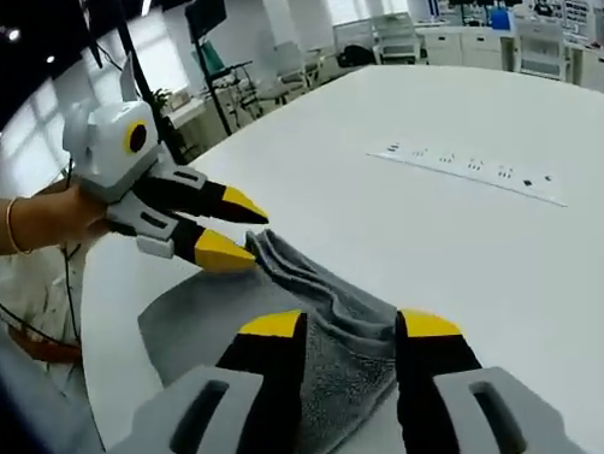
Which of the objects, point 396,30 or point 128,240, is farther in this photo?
point 396,30

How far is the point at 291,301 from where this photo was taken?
206 mm

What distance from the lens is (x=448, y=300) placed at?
168 millimetres

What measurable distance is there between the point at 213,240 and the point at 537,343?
0.257m

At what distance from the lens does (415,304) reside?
178mm

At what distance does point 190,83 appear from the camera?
3.484 meters

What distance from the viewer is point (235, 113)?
217.9 centimetres

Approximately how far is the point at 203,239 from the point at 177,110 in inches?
109.95

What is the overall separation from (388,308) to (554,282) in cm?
14.7

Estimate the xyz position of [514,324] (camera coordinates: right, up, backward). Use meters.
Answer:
(0.149, -0.079, -0.128)

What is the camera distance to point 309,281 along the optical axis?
0.207 m

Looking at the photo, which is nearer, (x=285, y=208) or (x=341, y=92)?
(x=285, y=208)

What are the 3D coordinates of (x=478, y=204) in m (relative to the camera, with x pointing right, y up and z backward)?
(0.181, 0.020, -0.218)

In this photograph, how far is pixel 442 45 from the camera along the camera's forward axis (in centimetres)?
169.2

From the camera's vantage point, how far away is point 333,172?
13.77 inches

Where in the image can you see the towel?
(203, 323)

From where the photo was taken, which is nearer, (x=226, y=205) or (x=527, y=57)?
(x=226, y=205)

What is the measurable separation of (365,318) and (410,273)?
0.061 m
